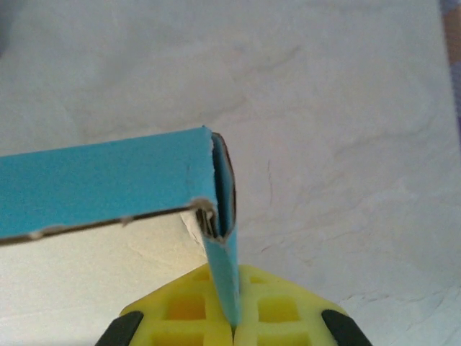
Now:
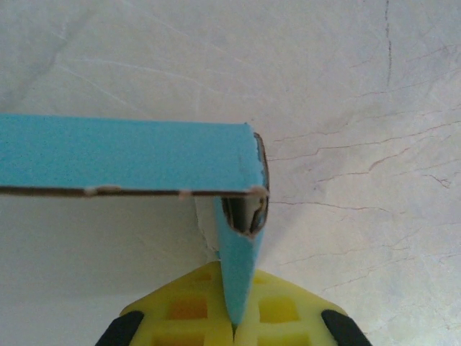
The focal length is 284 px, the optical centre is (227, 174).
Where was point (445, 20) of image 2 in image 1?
[300, 173]
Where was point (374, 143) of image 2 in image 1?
[263, 237]
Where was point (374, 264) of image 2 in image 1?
hidden
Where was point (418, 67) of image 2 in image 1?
[287, 196]
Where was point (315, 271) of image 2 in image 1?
hidden
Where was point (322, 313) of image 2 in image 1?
on the gripper
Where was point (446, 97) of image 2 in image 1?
[305, 213]
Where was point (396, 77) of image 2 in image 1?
[275, 201]
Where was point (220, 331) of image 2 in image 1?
on the gripper
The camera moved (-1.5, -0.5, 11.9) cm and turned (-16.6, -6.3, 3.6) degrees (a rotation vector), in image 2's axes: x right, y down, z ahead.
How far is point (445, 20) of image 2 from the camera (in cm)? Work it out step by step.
In image 1: (300, 173)
Lens distortion: small
Without the rotation = (300, 173) rotated by (16.6, 6.3, -3.6) degrees = (336, 80)
Shift in x = 336 - 445 = -109 px
Pixels from centre = 336 - 227 = 109 px
Depth = (focal length × move right - pixels from centre × move ahead) / shift = (284 × (-1.5) - 109 × 11.9) / (-109) = (-426 - 1297.1) / (-109) = -1723.1 / (-109) = 15.8 cm
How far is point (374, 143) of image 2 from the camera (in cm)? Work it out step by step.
In image 1: (263, 237)
Lens distortion: small
Without the rotation = (263, 237) rotated by (16.6, 6.3, -3.6) degrees = (296, 151)
Shift in x = 296 - 374 = -78 px
Pixels from centre = 296 - 227 = 69 px
Depth = (focal length × move right - pixels from centre × move ahead) / shift = (284 × (-1.5) - 69 × 11.9) / (-78) = (-426 - 821.1) / (-78) = -1247.1 / (-78) = 16.0 cm
